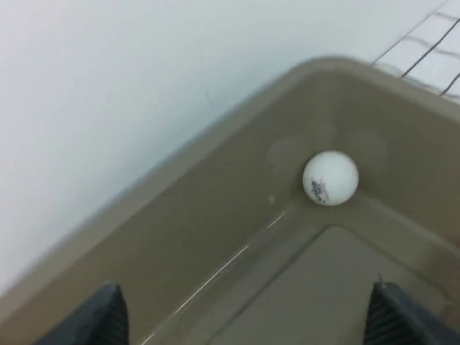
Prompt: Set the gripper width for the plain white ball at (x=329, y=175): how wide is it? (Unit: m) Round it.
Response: 0.04 metres.

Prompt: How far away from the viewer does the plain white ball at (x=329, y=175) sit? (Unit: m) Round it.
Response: 0.38 metres.

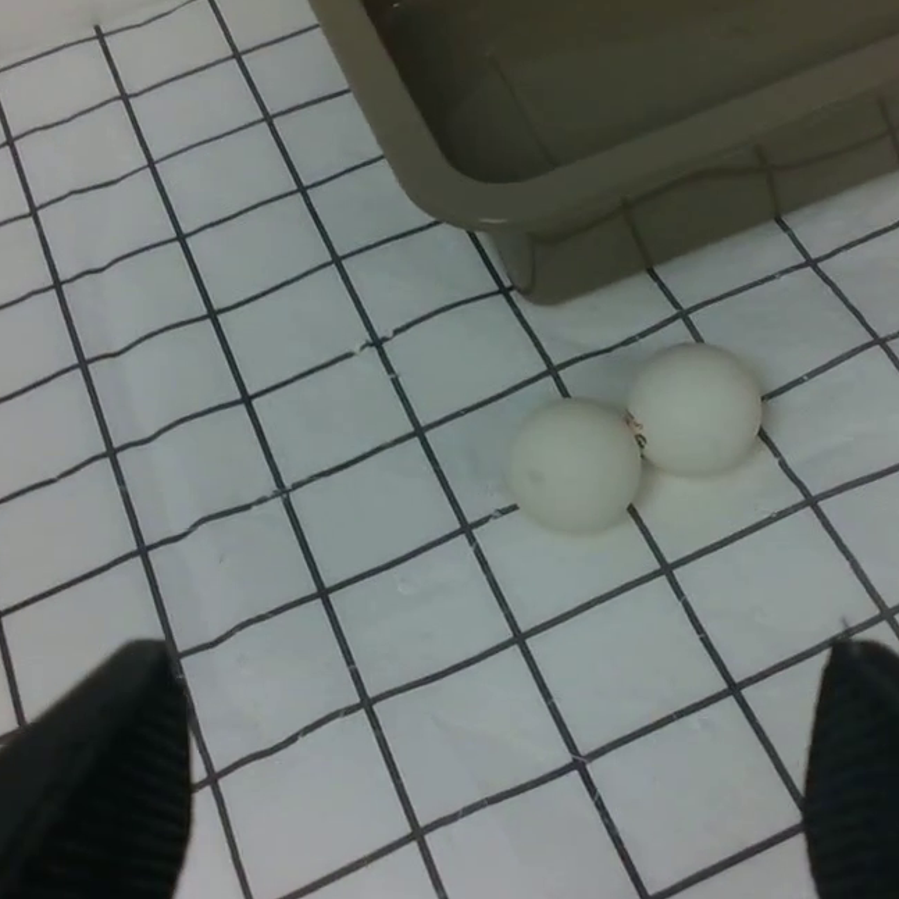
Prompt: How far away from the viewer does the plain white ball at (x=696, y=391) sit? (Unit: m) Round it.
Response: 0.36 metres.

